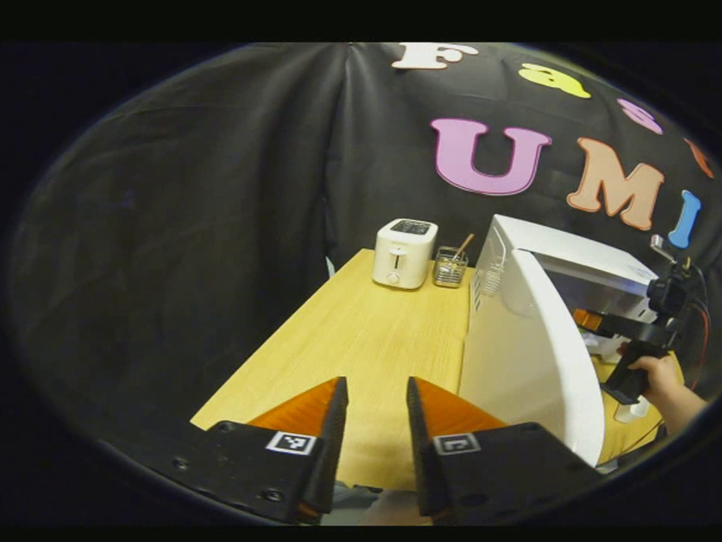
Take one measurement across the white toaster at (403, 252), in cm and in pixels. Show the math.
True size ~ 12.9 cm
Edges: (374, 247), (430, 258)
Size in the image = sqrt((430 - 374)**2 + (258 - 247)**2) = 57 px
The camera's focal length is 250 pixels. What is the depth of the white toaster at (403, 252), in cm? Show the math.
Depth = focal length * true size / size in the image = 250 * 12.9 / 57 = 56.6 cm
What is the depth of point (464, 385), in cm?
34.5
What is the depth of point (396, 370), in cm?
38.2
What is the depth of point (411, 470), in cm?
23.0
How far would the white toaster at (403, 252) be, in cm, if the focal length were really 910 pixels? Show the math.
Depth = focal length * true size / size in the image = 910 * 12.9 / 57 = 205.9 cm
